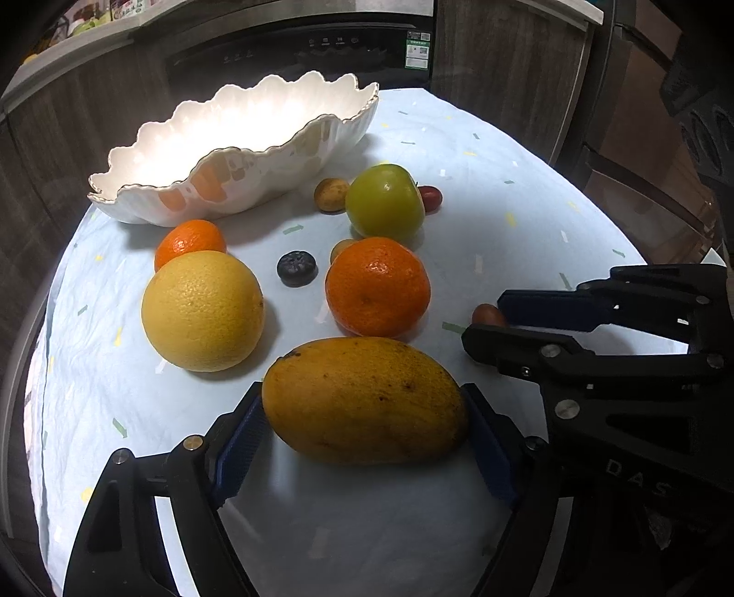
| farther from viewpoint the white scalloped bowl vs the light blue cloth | light blue cloth |
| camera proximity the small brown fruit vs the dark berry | dark berry |
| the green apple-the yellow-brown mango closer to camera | yellow-brown mango |
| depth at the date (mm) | 125 |
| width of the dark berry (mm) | 22 |
